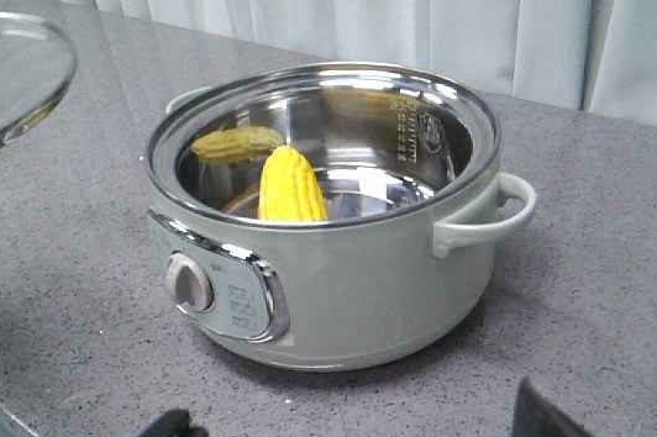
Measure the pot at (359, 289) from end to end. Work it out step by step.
Real span ≈ 22.8 cm
Endpoints: (159, 256), (513, 175)
Apparent span = √((513 - 159)² + (256 - 175)²) = 363 px
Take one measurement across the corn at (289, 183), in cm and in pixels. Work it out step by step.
Real span ≈ 4.2 cm
Endpoints: (261, 183), (318, 183)
Apparent span = 318 - 261 = 57 px
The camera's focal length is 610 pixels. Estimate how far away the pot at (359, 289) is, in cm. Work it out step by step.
Distance = focal length · real span / apparent span = 610 · 22.8 / 363 = 38.3 cm
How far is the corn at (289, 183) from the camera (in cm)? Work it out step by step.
Distance = focal length · real span / apparent span = 610 · 4.2 / 57 = 44.9 cm
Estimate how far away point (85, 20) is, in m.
1.12
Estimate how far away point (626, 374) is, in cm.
40.6
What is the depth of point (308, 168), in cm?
47.0
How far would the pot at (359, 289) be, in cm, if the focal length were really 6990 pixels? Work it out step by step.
Distance = focal length · real span / apparent span = 6990 · 22.8 / 363 = 439.0 cm
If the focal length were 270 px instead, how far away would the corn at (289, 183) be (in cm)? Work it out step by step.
Distance = focal length · real span / apparent span = 270 · 4.2 / 57 = 19.9 cm
